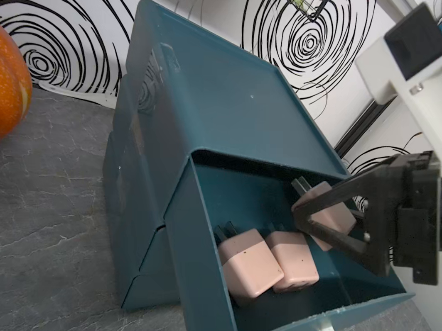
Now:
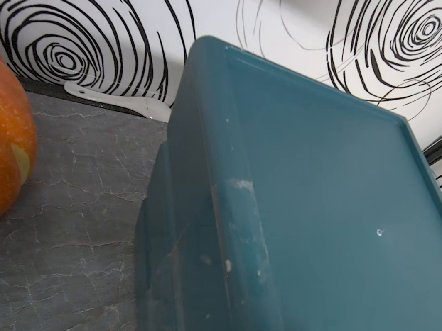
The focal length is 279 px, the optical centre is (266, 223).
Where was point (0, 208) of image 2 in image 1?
[9, 122]
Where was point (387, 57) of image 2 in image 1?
[286, 64]
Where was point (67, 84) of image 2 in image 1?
[41, 82]
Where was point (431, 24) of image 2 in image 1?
[311, 40]
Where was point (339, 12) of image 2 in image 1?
[244, 30]
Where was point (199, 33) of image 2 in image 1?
hidden
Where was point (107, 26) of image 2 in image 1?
[74, 38]
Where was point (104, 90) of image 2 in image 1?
[71, 88]
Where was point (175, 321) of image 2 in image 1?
[138, 154]
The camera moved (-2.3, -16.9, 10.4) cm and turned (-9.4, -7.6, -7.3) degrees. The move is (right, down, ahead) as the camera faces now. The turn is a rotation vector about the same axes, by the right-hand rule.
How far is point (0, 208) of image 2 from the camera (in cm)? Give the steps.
Same point in image 1: (9, 122)
Lens distortion: small, but non-square pixels can throw off triangulation
Depth by eye ~ 19.8 cm
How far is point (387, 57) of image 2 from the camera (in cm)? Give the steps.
Same point in image 1: (286, 64)
Lens distortion: small, but non-square pixels can throw off triangulation
Depth by eye ~ 45.4 cm
